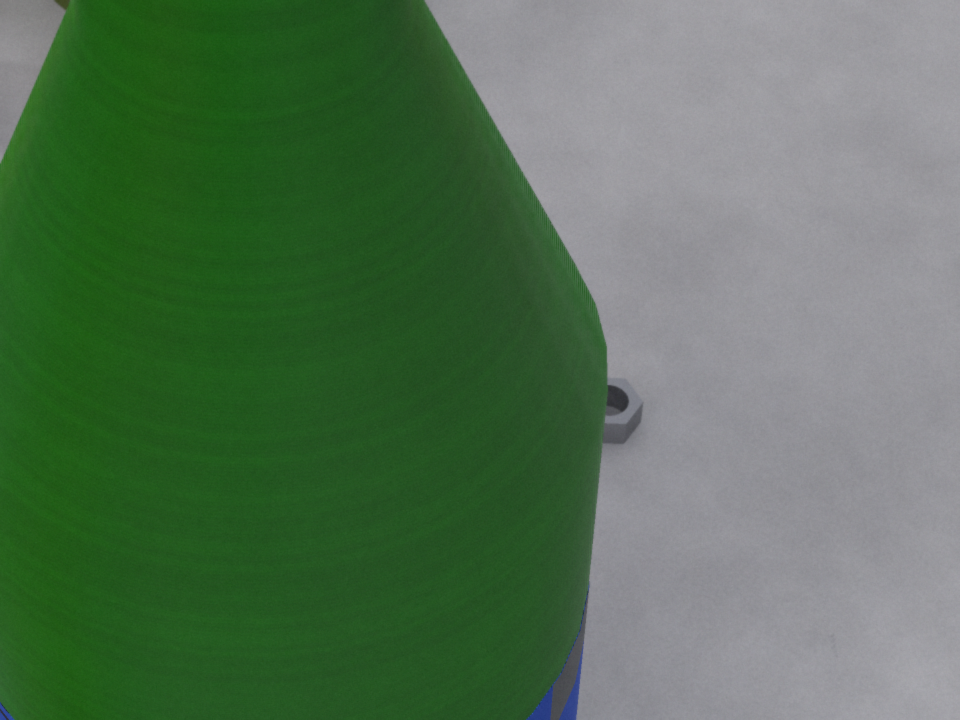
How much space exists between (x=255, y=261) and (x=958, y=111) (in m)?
0.382

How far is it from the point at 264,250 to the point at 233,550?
3.2cm

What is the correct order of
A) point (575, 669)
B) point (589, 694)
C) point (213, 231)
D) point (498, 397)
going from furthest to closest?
point (589, 694) > point (575, 669) > point (498, 397) > point (213, 231)

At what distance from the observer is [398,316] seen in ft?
0.746

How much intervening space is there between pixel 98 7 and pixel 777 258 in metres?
0.340

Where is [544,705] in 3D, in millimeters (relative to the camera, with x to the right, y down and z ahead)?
(8, 41, 277)

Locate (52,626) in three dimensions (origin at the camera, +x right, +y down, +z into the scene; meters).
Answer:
(-0.044, 0.028, 0.246)

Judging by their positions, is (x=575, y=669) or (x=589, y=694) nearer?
(x=575, y=669)

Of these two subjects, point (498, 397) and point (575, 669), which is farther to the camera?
point (575, 669)

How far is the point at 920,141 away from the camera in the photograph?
56.5 centimetres

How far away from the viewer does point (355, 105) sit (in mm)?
218

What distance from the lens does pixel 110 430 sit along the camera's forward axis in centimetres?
23.0

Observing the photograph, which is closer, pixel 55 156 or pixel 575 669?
pixel 55 156

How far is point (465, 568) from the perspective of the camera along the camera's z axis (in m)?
0.242

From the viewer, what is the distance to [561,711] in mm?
287

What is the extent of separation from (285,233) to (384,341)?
0.016m

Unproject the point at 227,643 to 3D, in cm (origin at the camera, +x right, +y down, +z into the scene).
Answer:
(-2.5, 2.9, 23.8)

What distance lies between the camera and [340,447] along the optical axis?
23.0 cm

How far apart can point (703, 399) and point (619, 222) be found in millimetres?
56

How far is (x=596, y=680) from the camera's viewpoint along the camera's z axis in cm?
45.9

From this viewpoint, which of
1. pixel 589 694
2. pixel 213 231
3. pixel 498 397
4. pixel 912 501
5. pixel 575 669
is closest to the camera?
pixel 213 231

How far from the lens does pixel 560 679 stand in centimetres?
27.9

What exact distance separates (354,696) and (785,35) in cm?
37.3
